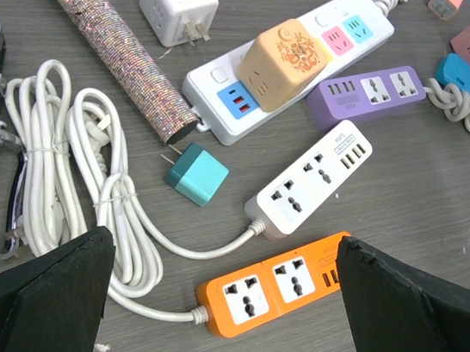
<question>Does the right side of the frame lie nearer to the glitter microphone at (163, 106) than the left side does?</question>
<answer>No</answer>
<question>Which half of the frame is the better place to drop a tool that must not touch the glitter microphone, right or left?</question>
<answer>Right</answer>
